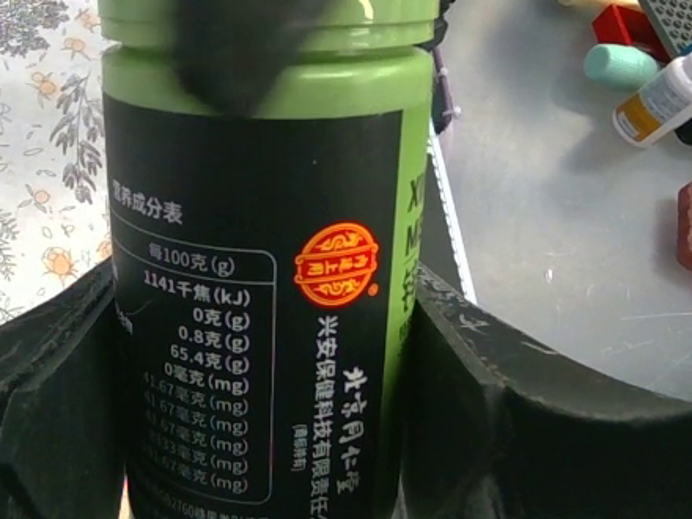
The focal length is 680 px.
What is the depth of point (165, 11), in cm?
8.2
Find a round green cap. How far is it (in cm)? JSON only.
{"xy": [379, 16], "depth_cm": 8.2}
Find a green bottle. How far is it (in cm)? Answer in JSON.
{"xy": [268, 202], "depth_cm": 8.5}
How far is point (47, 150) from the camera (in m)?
0.455
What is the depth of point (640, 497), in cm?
5.1
